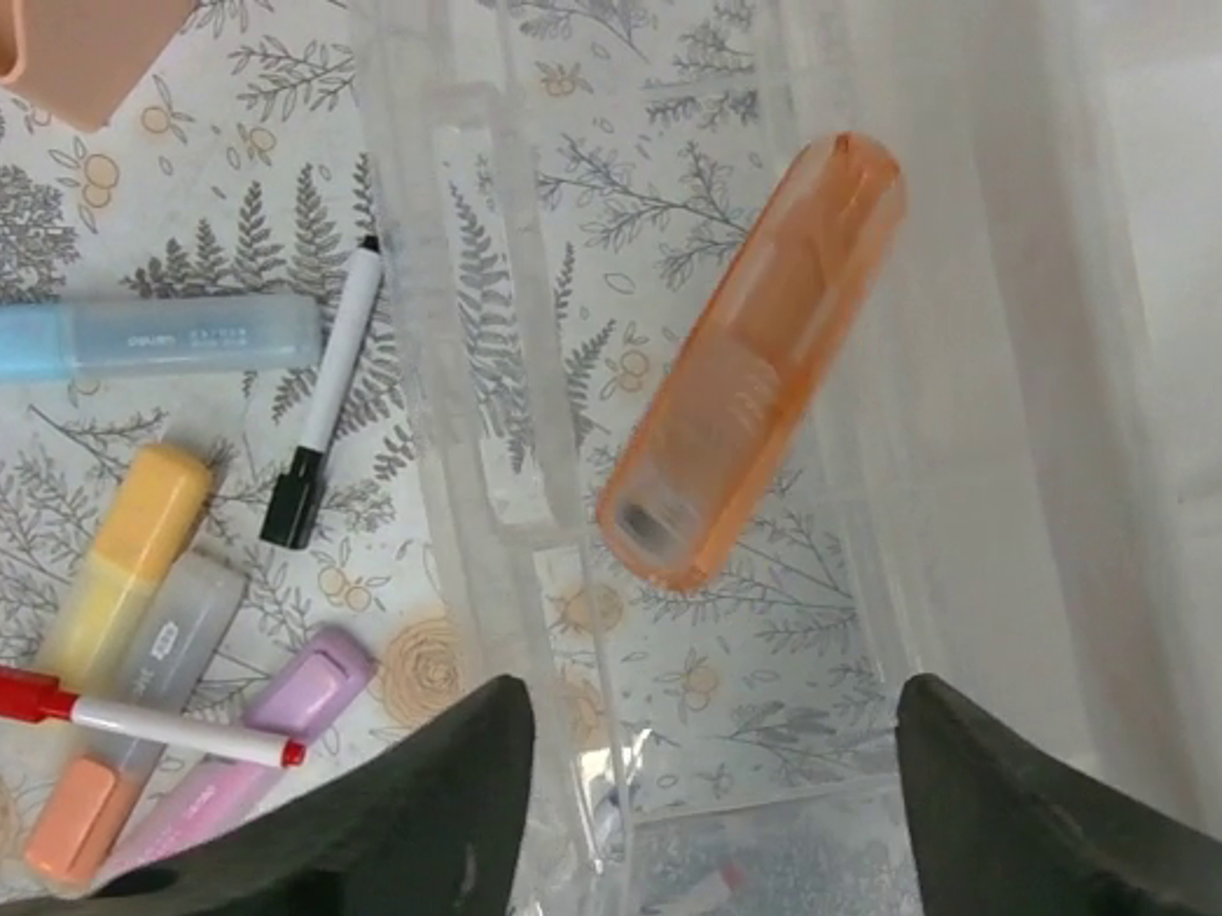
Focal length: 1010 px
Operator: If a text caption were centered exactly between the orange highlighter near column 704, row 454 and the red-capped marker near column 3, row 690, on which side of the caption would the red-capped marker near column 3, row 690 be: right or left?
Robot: left
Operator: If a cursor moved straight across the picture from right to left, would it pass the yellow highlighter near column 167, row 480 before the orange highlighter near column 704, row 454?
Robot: no
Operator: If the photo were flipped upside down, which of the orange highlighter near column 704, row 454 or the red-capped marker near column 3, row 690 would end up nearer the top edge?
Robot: the red-capped marker
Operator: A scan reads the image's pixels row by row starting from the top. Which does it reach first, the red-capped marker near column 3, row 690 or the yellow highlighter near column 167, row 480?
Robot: the yellow highlighter
